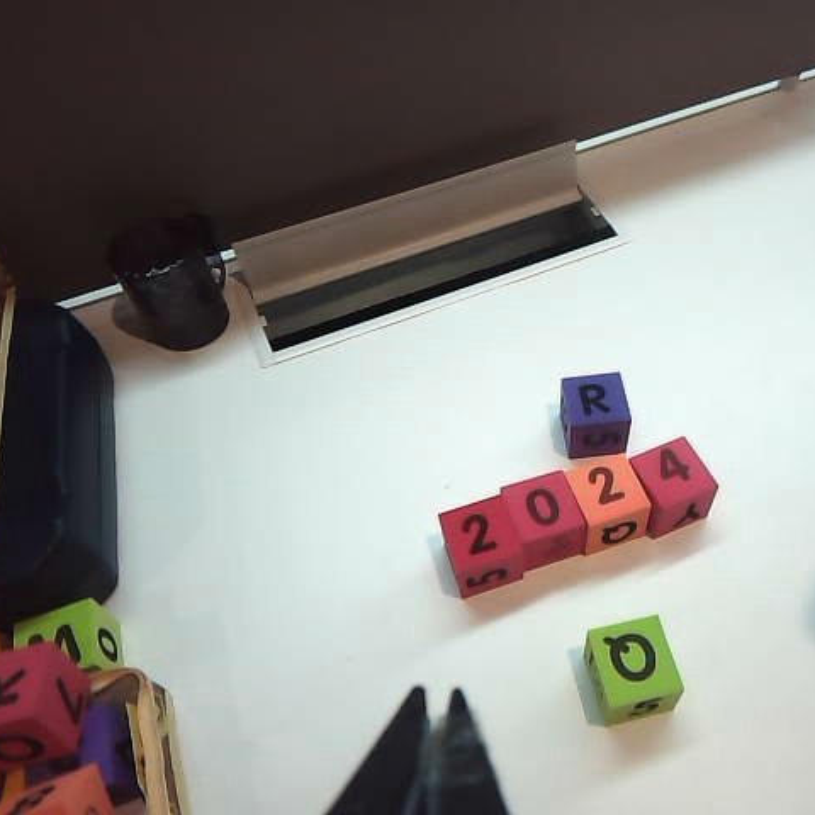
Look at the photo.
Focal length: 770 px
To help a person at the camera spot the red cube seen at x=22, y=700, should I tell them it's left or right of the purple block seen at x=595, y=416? left
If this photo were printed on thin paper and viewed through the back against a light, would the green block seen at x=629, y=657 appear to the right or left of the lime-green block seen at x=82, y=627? left
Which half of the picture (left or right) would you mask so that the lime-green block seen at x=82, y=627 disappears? left
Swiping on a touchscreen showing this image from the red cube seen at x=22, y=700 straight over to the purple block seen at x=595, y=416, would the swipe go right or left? right
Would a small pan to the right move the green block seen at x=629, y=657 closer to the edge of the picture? no
